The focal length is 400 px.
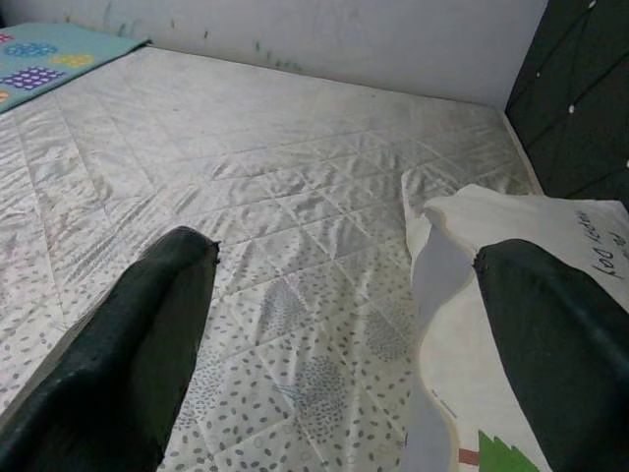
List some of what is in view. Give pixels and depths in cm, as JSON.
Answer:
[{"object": "pillow", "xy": [531, 294], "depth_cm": 8.0}]

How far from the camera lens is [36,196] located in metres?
0.695

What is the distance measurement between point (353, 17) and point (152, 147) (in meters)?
0.745

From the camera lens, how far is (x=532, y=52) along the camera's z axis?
110.6 centimetres

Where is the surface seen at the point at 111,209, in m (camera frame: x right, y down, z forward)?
(-0.346, -0.037, 0.683)

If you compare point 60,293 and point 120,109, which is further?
point 120,109

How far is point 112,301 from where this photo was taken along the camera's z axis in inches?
2.54

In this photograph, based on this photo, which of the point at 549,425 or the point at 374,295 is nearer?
the point at 549,425

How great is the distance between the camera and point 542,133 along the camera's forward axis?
948 millimetres

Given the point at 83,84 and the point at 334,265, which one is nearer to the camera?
the point at 334,265

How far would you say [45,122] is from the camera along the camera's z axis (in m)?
0.897

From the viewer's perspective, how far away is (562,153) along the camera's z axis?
2.752 ft

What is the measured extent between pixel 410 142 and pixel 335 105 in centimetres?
25.9

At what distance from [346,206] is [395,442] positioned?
43.3cm

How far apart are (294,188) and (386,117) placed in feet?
1.505

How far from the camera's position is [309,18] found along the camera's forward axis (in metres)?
1.236

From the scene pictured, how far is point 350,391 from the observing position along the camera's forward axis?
479 mm

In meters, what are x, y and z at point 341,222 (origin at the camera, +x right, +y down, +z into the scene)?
(0.049, -0.016, 0.727)
